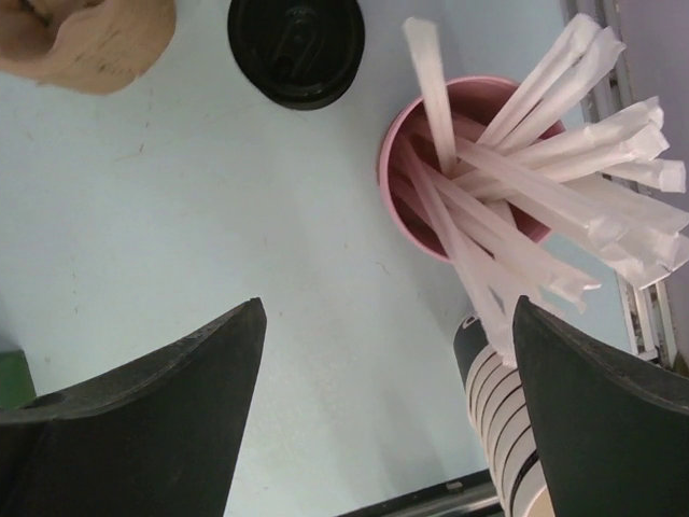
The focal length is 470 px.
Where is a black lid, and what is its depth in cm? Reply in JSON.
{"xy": [295, 37], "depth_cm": 31.8}
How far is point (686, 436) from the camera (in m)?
0.063
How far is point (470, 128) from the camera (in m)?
0.286
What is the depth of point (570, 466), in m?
0.103
